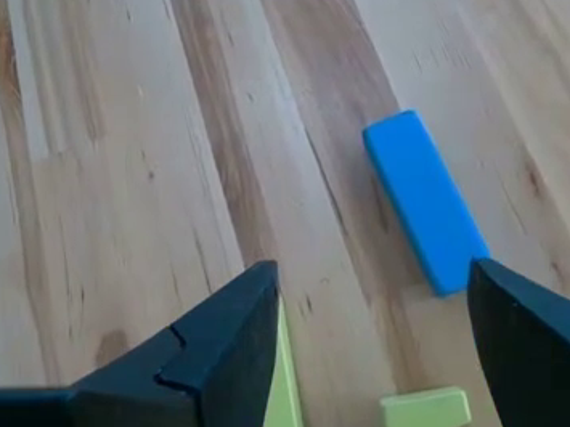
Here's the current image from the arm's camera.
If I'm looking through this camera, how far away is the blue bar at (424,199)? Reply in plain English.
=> Depth: 7.9 inches.
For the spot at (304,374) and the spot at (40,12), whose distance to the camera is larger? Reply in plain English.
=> Looks like the spot at (40,12).
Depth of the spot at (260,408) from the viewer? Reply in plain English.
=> It's 3.5 inches away.
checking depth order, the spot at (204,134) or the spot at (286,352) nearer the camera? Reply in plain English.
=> The spot at (286,352) is closer.
